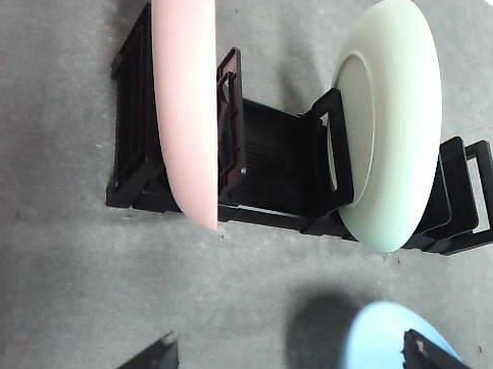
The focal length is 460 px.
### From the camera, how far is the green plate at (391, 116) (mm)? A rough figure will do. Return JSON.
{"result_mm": 304}

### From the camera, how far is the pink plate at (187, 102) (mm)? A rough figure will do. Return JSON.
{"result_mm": 217}

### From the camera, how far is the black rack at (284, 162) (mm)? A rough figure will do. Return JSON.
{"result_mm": 437}

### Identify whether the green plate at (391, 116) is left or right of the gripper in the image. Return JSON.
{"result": "right"}

